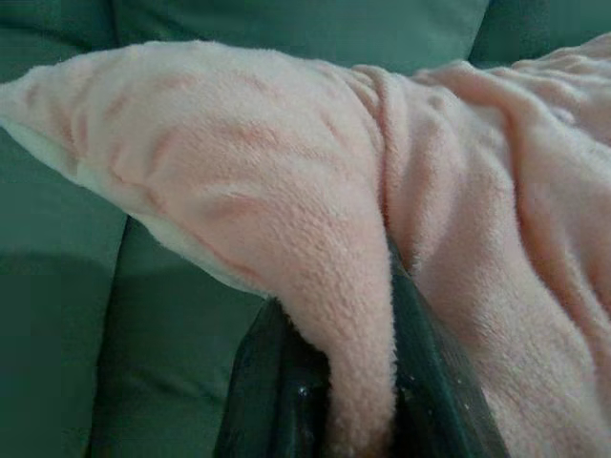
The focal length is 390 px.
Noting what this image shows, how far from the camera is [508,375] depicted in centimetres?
7.0

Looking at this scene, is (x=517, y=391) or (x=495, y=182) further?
(x=495, y=182)

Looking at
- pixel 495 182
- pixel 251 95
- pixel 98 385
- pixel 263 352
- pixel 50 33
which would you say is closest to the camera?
pixel 263 352

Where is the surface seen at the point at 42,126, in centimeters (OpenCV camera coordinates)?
(-8.0, -3.2, 11.5)

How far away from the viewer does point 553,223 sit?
97 millimetres

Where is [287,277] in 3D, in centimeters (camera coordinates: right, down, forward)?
(-0.3, 0.7, 6.1)

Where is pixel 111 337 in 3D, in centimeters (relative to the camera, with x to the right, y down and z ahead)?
(-18.9, 10.1, 36.7)

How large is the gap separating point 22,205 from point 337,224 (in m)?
0.36

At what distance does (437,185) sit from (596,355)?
0.05 meters

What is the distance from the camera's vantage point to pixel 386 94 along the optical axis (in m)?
0.12

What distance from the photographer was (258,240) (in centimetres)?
6.4

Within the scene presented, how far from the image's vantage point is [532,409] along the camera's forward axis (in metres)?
0.07

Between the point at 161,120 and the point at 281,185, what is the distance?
3.6 centimetres

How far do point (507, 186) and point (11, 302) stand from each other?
0.32 metres

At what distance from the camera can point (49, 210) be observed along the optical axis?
338 mm

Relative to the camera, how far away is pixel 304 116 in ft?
0.27

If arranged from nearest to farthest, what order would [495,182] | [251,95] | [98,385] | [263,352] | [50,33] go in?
1. [263,352]
2. [251,95]
3. [495,182]
4. [98,385]
5. [50,33]

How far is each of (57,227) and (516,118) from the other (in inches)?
14.15

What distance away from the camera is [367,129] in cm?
10.6

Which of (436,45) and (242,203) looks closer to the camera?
(242,203)

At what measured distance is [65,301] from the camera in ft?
1.02

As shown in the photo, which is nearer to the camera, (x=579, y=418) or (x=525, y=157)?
(x=579, y=418)

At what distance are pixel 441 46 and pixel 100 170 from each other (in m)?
0.57
